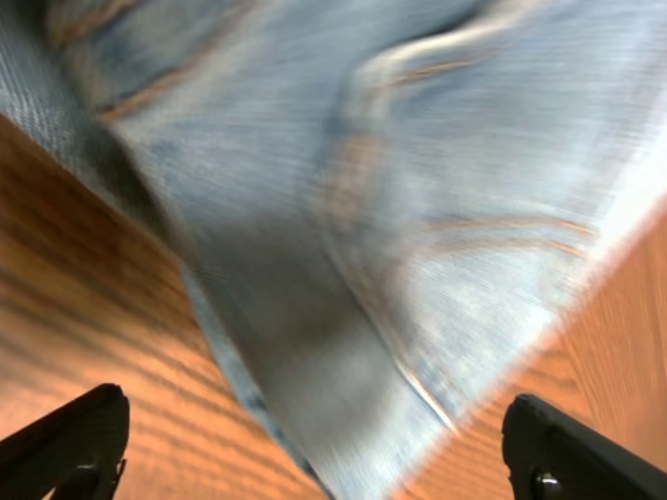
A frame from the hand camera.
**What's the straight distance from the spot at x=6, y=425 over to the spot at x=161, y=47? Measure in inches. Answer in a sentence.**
Measured in 3D, the distance from the spot at x=6, y=425 to the spot at x=161, y=47 is 4.3 in.

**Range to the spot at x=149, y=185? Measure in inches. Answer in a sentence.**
By my estimate, the spot at x=149, y=185 is 4.6 in from the camera.

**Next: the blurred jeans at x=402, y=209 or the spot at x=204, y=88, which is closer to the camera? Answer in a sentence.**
Measured from the camera, the closer of the blurred jeans at x=402, y=209 and the spot at x=204, y=88 is the spot at x=204, y=88.

